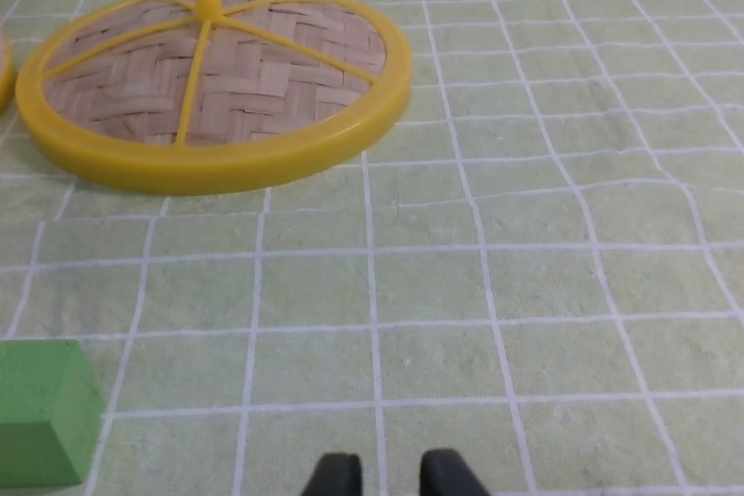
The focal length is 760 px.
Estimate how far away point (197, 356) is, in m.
0.294
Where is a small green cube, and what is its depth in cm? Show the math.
Location: (23, 411)
Opposite edges: (22, 340), (22, 488)
Size in the image = 488 − 340 = 148 px
Physical size ≈ 4.8 cm
Depth = focal length × physical size / size in the image = 760 × 4.8 / 148 = 24.6 cm
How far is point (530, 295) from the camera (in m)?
0.312
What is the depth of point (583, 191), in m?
0.352
